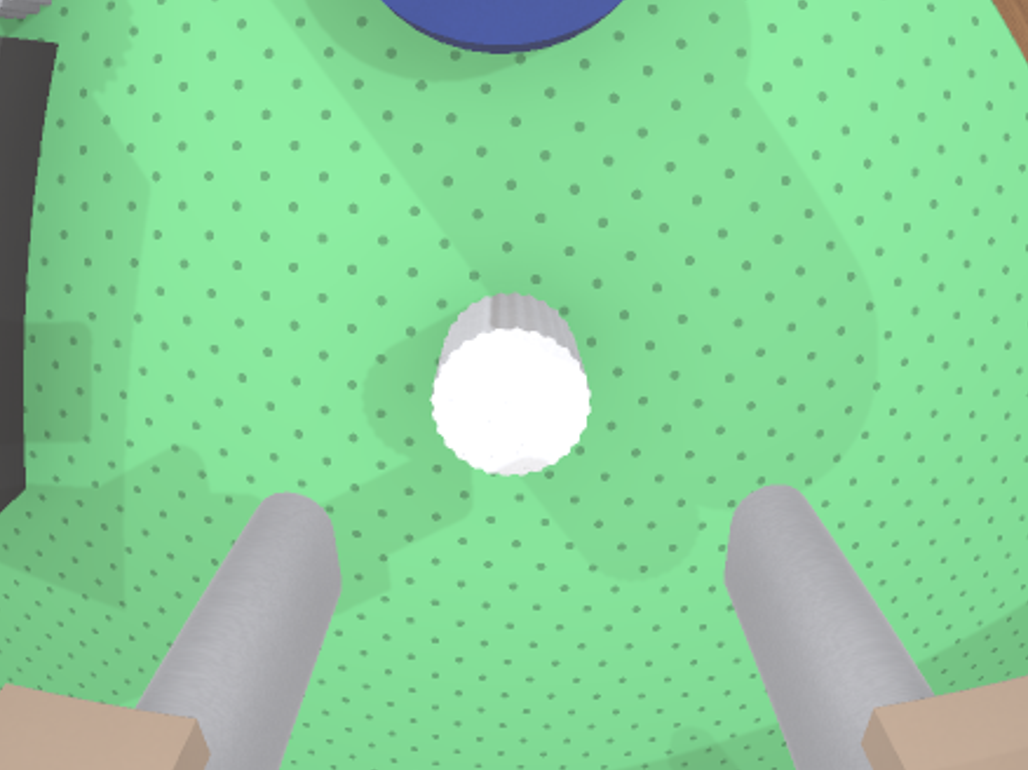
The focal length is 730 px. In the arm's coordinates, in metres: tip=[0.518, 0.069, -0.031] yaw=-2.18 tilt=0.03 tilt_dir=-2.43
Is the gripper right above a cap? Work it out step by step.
Cap: at (510, 386)
Spot straight below the gripper: (523, 423)
Gap right in the image ≈ -0.003 m
Gap up in the image ≈ 0.008 m
Image right, in the arm's axes = (cos(yaw), sin(yaw)) = (cos(-2.18), sin(-2.18)) = (-0.572, -0.820)
Image up, in the arm's axes = (-sin(yaw), cos(yaw)) = (0.820, -0.572)
Move = gap right × image right + gap up × image up = -0.003 × (-0.572, -0.820) + 0.008 × (0.820, -0.572) = (0.008, -0.002) m
New position = tip + move = (0.518, 0.069) + (0.008, -0.002) = (0.526, 0.067) m
Length of the move = √(0.008² + (-0.002)²) = 0.008 m
Lined up (within 0.02 m)? 0.008 < 0.02, so yes
